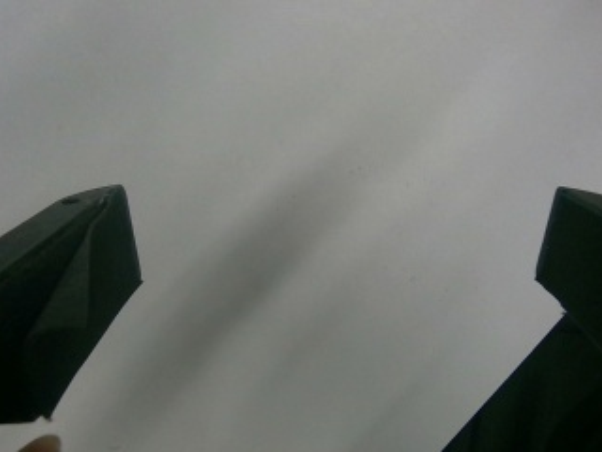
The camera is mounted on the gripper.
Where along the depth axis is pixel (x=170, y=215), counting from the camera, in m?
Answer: 0.149 m from the camera.
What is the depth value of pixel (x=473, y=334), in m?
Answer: I'd estimate 0.177 m.
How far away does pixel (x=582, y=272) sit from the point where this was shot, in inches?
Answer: I'd say 3.2 in.
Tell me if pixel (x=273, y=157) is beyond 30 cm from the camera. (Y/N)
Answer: N
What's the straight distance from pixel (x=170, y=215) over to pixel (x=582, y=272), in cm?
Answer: roughly 12.5 cm
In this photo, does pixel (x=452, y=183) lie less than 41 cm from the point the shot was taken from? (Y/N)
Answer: Y
